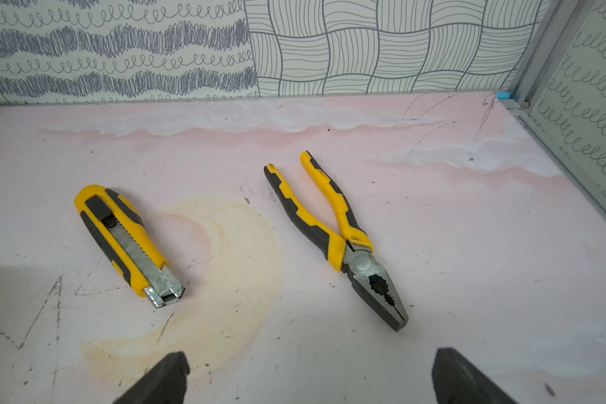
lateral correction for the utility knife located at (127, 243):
Left.
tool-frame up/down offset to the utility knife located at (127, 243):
Down by 2.6 cm.
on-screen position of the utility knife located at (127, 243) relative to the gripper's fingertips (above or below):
Above.
